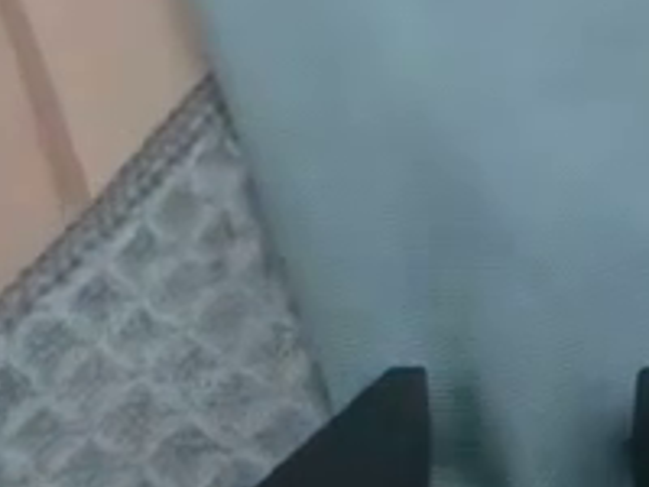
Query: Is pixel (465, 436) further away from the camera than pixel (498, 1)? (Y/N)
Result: N
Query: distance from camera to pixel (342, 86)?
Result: Pixel (342, 86) sits about 13.0 centimeters away.
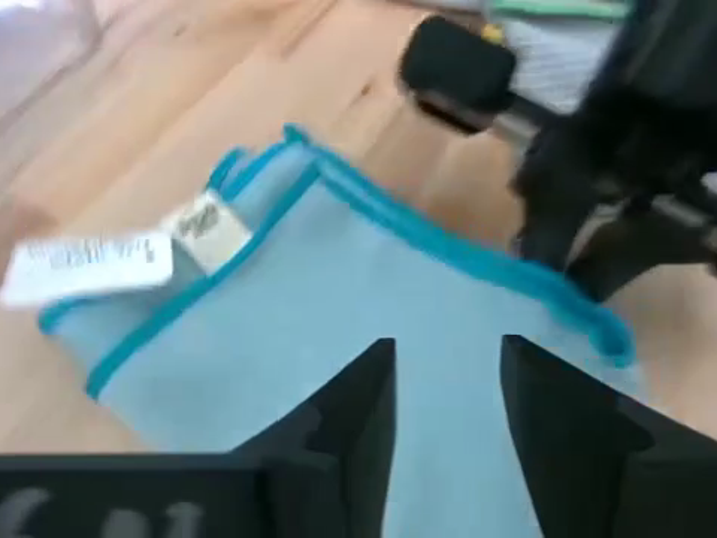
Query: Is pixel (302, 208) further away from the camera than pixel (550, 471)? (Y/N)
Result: Y
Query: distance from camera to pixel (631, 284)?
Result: Pixel (631, 284) sits about 21.6 centimeters away.
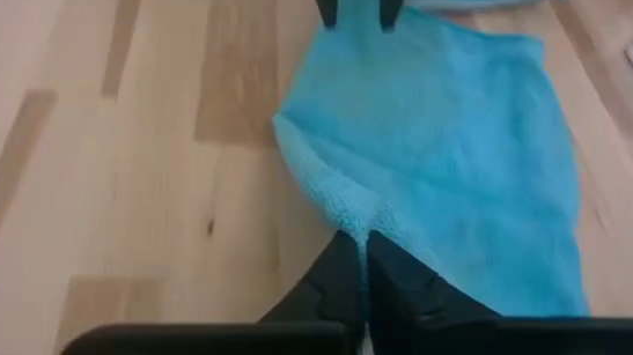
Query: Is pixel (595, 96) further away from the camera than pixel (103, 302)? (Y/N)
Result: Y
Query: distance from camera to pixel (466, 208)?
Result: Pixel (466, 208) sits about 21.6 centimeters away.
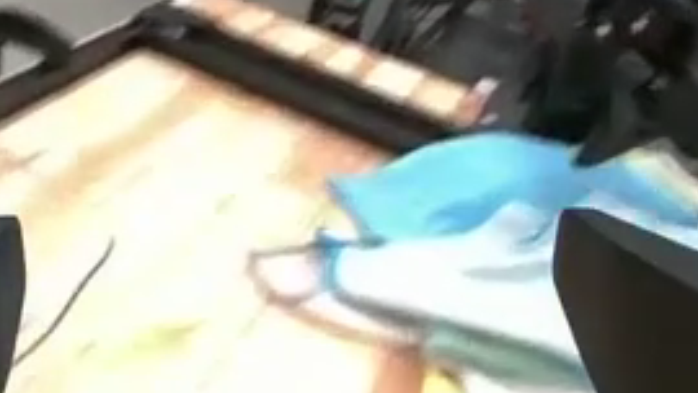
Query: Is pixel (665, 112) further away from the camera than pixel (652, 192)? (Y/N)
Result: N
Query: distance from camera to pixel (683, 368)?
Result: Pixel (683, 368) sits about 9.0 centimeters away.
